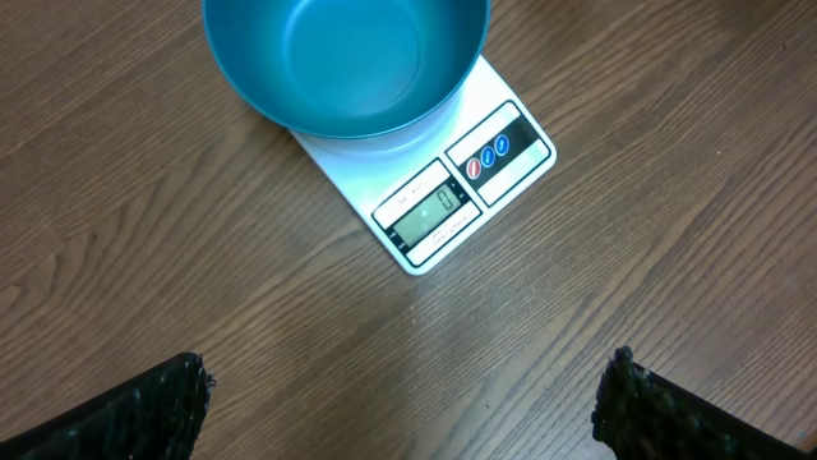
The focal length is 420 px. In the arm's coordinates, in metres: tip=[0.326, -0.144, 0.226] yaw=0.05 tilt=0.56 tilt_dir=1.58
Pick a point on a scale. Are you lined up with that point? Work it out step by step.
Scale: at (429, 178)
Going straight down, the gripper lands at: (401, 305)
Offset right in the picture ≈ 0.020 m
Offset up in the picture ≈ 0.097 m
Picture right, in the arm's axes = (cos(yaw), sin(yaw)) = (cos(0.05), sin(0.05)) = (0.999, 0.050)
Picture up, in the arm's axes = (-sin(yaw), cos(yaw)) = (-0.050, 0.999)
Move = offset right * picture right + offset up * picture up = 0.020 * (0.999, 0.050) + 0.097 * (-0.050, 0.999) = (0.015, 0.098) m
New position = tip + move = (0.326, -0.144) + (0.015, 0.098) = (0.341, -0.046) m
Distance to move = sqrt(0.015^2 + 0.098^2) = 0.099 m
Lined up (within 0.02 m)? 0.099 >= 0.02, so no
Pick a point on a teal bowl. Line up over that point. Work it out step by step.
Teal bowl: at (345, 65)
Going straight down, the gripper lands at: (401, 305)
Offset right in the picture ≈ -0.042 m
Offset up in the picture ≈ 0.173 m
Picture right, in the arm's axes = (cos(yaw), sin(yaw)) = (cos(0.05), sin(0.05)) = (0.999, 0.050)
Picture up, in the arm's axes = (-sin(yaw), cos(yaw)) = (-0.050, 0.999)
Move = offset right * picture right + offset up * picture up = -0.042 * (0.999, 0.050) + 0.173 * (-0.050, 0.999) = (-0.051, 0.171) m
New position = tip + move = (0.326, -0.144) + (-0.051, 0.171) = (0.275, 0.027) m
Distance to move = sqrt((-0.051)^2 + 0.171^2) = 0.178 m
Lined up before the move (within 0.02 m)? 0.178 >= 0.02, so no
